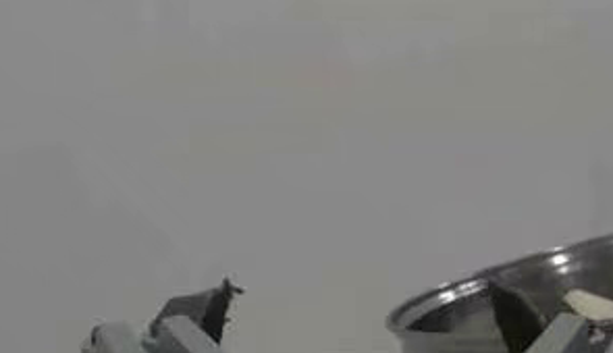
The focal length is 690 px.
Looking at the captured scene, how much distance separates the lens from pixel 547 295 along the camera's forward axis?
45.8 centimetres

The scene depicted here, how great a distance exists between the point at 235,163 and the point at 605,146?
408mm

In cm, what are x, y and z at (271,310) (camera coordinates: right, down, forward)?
(-3.4, 13.1, 68.3)

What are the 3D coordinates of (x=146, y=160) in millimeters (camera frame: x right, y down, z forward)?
(-155, -16, 671)

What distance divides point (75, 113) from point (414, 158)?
13.46 inches

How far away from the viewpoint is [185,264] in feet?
2.207

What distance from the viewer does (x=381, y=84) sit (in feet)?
2.336

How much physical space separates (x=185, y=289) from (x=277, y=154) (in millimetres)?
159

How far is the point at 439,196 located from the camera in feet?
2.351

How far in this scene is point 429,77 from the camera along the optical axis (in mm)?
720

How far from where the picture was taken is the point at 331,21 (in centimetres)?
70.6

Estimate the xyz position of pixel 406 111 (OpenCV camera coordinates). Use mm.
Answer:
(105, -69, 714)

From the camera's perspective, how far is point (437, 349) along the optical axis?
29.1cm

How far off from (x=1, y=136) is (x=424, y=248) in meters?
0.430

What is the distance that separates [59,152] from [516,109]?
0.473m

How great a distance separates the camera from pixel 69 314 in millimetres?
654

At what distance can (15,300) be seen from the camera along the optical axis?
0.646m

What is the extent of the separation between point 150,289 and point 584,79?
1.692ft
